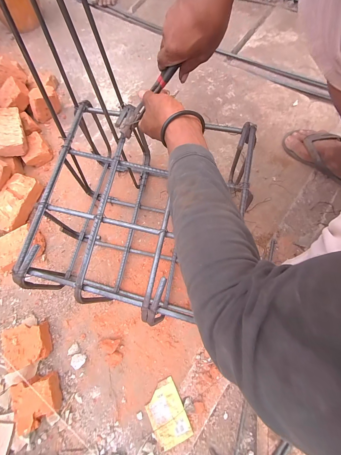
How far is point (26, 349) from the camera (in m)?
0.45
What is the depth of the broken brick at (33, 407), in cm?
43.2
